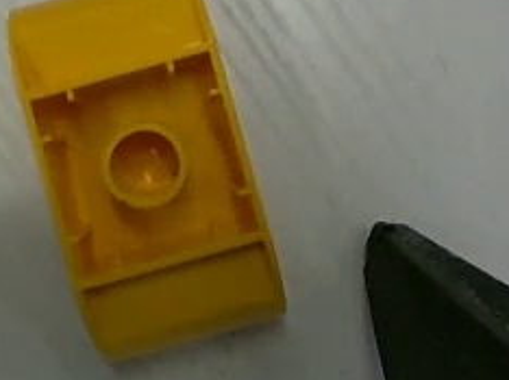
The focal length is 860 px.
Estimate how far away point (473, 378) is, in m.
0.097
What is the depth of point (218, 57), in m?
0.129
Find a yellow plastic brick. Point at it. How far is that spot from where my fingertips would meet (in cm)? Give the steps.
Where the fingertips would meet: pixel (158, 240), depth ≈ 14.9 cm
Yellow plastic brick: pixel (118, 70), depth ≈ 12.9 cm
Forward = object depth − fingertip depth = 12.9 − 14.9 = -2.0 cm
Right of the fingertips ≈ -0.6 cm
Down from the fingertips ≈ -2.8 cm
Straight-line distance = √(forward² + right² + down²) = √((-2.0)² + (-0.6)² + (-2.8)²) = 3.5 cm
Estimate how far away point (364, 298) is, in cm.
15.1
